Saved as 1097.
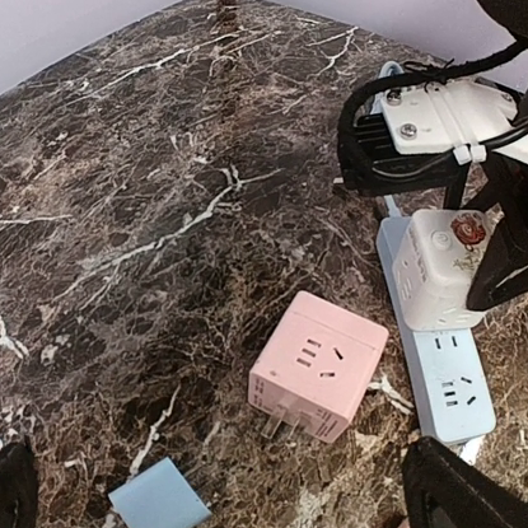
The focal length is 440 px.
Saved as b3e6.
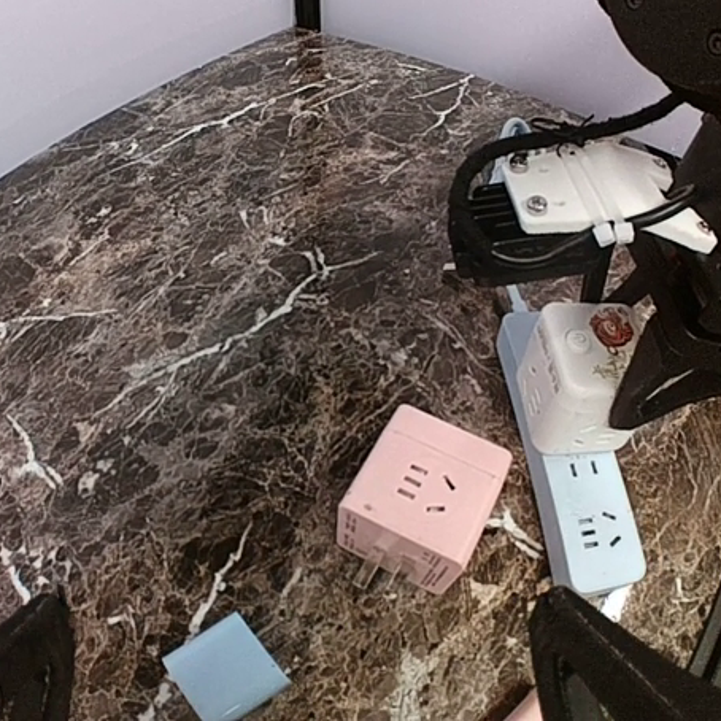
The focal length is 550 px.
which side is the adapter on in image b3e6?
right
